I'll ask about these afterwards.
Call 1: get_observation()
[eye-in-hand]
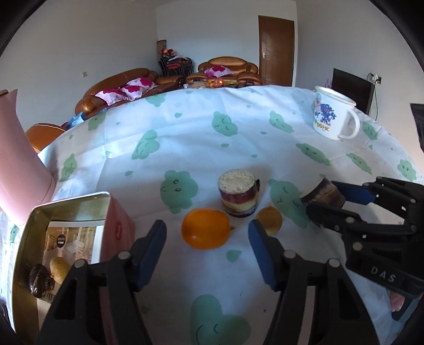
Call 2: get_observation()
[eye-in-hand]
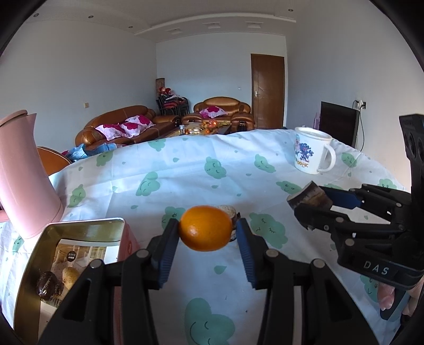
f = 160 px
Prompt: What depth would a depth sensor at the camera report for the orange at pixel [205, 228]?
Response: 4.1 in.

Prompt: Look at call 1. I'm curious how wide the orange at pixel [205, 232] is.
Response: 1.6 in.

